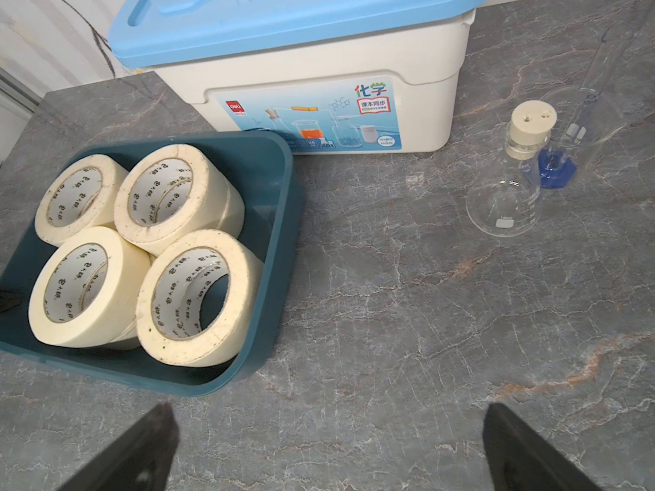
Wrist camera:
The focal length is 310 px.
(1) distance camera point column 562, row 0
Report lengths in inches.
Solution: roughly 14.6 in
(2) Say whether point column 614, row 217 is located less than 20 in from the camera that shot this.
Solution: yes
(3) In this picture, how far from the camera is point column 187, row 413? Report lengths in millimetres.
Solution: roughly 321 mm
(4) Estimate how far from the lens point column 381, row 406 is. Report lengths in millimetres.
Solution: roughly 270 mm
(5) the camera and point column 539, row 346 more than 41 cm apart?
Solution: no
